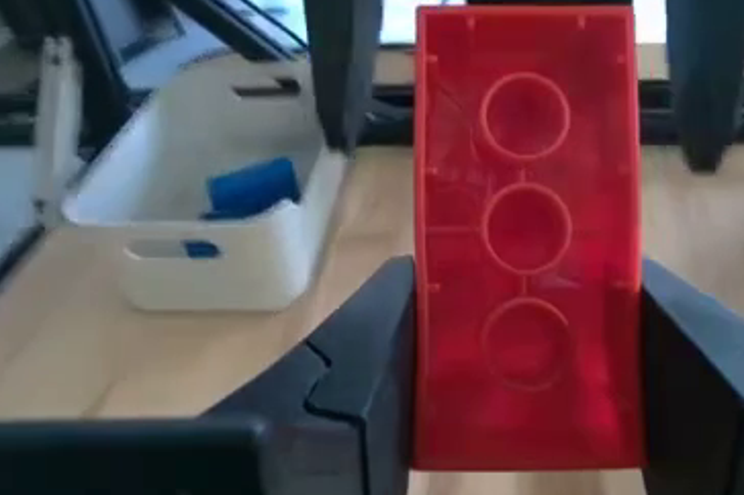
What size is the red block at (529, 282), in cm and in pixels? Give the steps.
Actual size: about 6.3 cm
Edges: (529, 7), (529, 469)
Size in pixels = 469 - 7 = 462 px
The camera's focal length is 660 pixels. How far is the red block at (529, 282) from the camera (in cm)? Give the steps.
Depth = focal length * actual size / size in pixels = 660 * 6.3 / 462 = 9.0 cm
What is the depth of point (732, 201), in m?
0.476
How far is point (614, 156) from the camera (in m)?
0.092
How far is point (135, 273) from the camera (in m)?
0.398
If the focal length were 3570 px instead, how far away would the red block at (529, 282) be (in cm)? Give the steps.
Depth = focal length * actual size / size in pixels = 3570 * 6.3 / 462 = 48.7 cm
